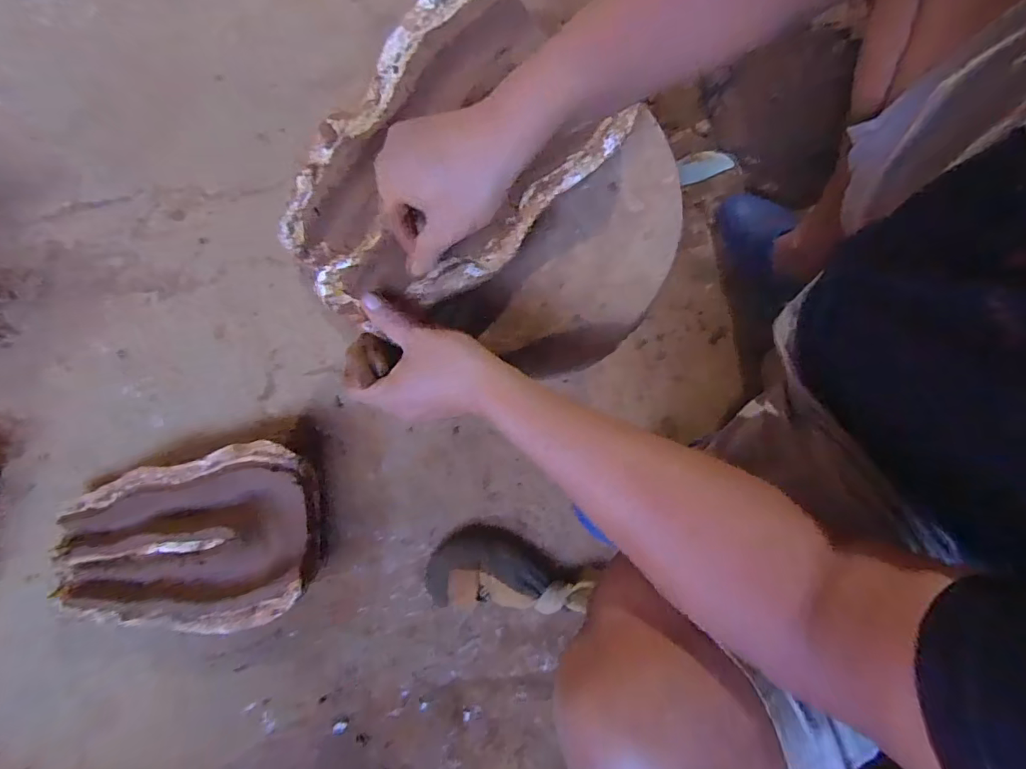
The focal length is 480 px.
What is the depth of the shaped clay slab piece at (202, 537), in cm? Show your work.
Edges: (55, 547), (321, 547)
Real size ≈ 35.8 cm
Apparent size = 321 - 55 = 266 px
Depth = focal length * real size / apparent size = 480 * 35.8 / 266 = 64.6 cm
